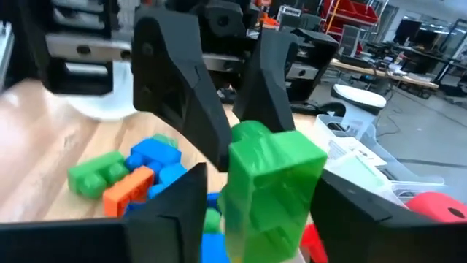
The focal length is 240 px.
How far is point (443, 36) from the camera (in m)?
4.136
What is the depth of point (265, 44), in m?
0.133
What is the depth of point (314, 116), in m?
0.684
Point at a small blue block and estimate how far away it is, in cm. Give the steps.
Location: (156, 150)
Edges: (134, 146), (178, 162)
Size in pixels = √((178 − 134)² + (162 − 146)²) = 47 px
Physical size ≈ 7.1 cm
Depth = focal length × physical size / size in pixels = 240 × 7.1 / 47 = 36.3 cm
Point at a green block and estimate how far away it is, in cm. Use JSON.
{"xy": [96, 174], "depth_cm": 28.8}
